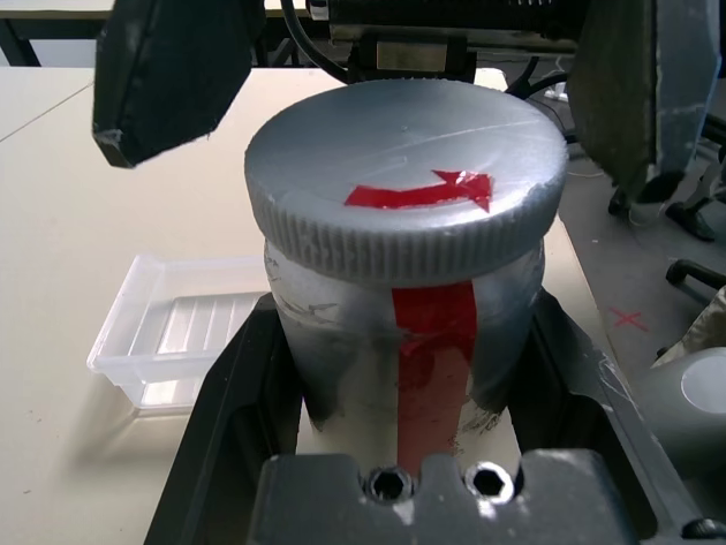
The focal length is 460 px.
How far is the bottle at (405, 343) from where the picture was taken in m? Round it. Tell me briefly.
Roughly 0.08 metres from the viewpoint.

Can you estimate how far the ribbed grey cap at (407, 192) is from point (168, 517) in m? Round it. Tell me briefly.
approx 0.06 metres

Is the separation between the ribbed grey cap at (407, 192) and the camera under 0.16 metres?
Yes.

What's the distance between point (168, 48) and the bottle at (405, 343) in m? Round it. Tell me briefly.
Estimated: 0.07 metres.

